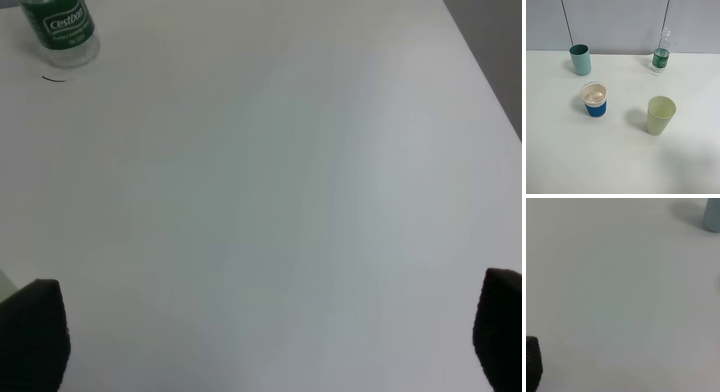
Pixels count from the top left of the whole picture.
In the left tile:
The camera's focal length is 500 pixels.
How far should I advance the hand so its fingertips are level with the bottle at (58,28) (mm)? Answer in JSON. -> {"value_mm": 383}
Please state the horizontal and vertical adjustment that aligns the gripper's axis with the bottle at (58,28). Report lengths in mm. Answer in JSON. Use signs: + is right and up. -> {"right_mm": -176, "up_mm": 38}
